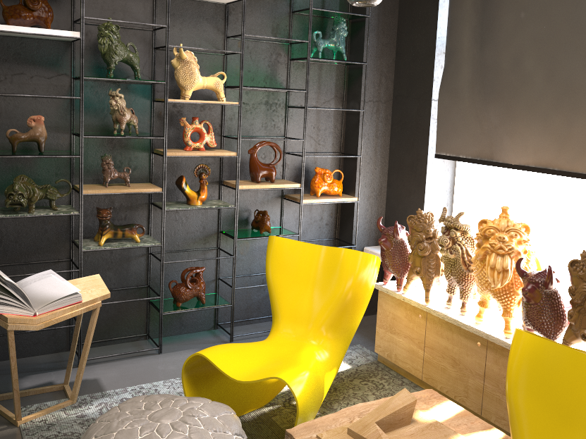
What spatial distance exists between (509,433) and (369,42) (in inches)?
109

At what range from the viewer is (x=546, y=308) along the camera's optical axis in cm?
287

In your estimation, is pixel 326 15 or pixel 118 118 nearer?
pixel 118 118

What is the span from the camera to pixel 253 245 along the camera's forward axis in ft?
15.0

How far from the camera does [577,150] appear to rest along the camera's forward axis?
339 centimetres

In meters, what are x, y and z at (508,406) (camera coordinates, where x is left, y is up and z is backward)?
(-0.74, -0.64, -2.19)

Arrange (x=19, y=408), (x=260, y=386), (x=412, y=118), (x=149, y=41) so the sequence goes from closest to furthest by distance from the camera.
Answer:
(x=19, y=408)
(x=260, y=386)
(x=149, y=41)
(x=412, y=118)

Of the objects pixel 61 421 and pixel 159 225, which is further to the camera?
pixel 159 225

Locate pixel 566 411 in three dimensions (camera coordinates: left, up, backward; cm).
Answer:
(-88, -62, -206)

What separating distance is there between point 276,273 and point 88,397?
121 centimetres

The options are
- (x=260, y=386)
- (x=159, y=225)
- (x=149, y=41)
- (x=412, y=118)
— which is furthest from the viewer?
(x=412, y=118)

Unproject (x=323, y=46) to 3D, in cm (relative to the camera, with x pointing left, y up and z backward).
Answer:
(-21, 122, -433)

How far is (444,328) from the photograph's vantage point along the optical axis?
3507mm

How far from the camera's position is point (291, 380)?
9.22ft

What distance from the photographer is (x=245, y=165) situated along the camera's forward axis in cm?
441

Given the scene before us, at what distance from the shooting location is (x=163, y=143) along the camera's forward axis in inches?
161

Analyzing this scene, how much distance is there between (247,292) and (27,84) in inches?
81.2

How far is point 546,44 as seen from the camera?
3503mm

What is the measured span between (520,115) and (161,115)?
7.36ft

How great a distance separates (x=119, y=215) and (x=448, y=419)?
237cm

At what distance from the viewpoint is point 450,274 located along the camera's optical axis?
3.46 metres

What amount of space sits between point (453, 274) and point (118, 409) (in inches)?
72.6

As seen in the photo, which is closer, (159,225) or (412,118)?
(159,225)
